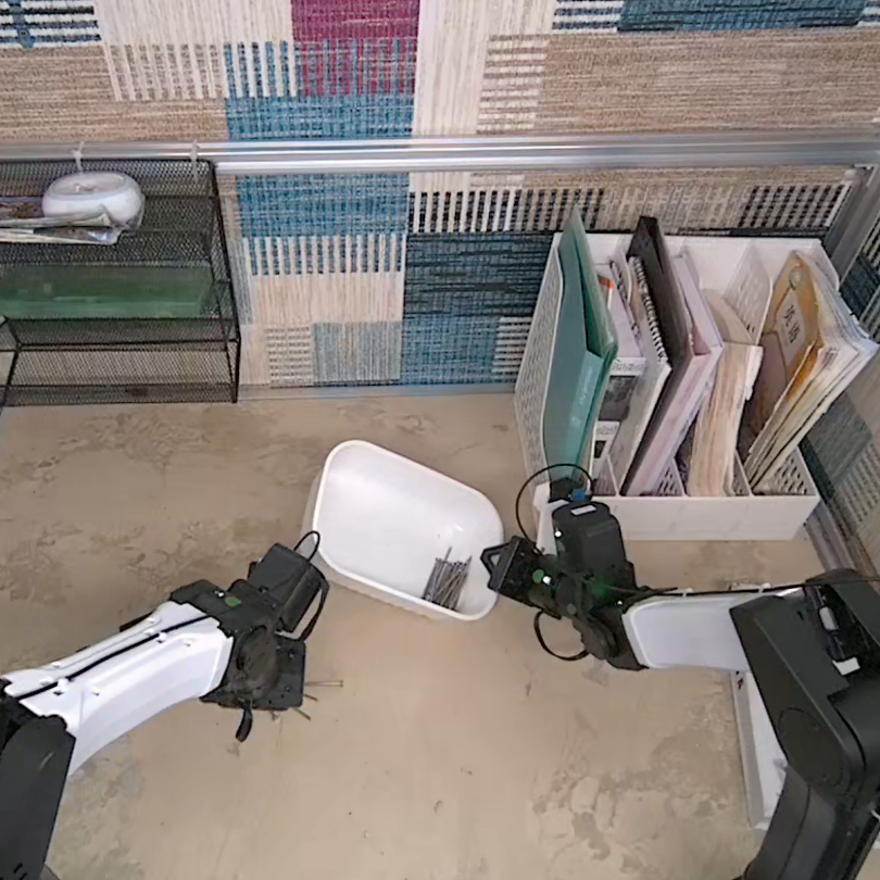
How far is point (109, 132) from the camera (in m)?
0.94
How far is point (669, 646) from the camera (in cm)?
68.3
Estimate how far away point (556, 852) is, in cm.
82.7
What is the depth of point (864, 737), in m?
0.50
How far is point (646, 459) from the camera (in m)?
0.95
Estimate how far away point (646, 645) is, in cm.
71.2
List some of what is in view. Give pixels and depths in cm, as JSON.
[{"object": "black wire mesh shelf", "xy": [67, 283], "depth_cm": 108.9}, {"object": "white round device on shelf", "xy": [80, 195], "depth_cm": 91.1}, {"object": "steel nail", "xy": [340, 759], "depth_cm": 90.1}, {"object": "green tray in shelf", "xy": [102, 294], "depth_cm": 96.3}, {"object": "brown envelopes in organizer", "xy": [816, 349], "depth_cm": 90.8}, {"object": "white desktop file organizer", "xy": [671, 389], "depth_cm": 86.9}]
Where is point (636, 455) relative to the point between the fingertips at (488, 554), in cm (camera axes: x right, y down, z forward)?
16.4, -11.9, -4.3
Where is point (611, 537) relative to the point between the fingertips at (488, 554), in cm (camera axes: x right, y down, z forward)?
7.9, -3.9, -21.9
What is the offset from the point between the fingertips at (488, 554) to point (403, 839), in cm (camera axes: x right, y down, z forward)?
-11.4, 27.3, -16.3
